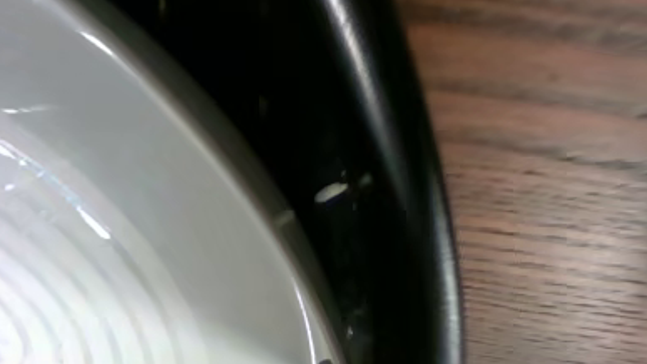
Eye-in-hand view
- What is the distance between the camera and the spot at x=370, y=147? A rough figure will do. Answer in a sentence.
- From the viewpoint of this photo, the spot at x=370, y=147 is 9 centimeters away.
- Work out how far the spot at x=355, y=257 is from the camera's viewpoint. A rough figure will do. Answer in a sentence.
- The spot at x=355, y=257 lies at roughly 9 centimeters from the camera.
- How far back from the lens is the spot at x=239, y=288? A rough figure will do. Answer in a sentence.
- The depth of the spot at x=239, y=288 is 10 centimeters.
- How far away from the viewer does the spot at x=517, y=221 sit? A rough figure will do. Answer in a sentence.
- The camera is separated from the spot at x=517, y=221 by 9 centimeters.
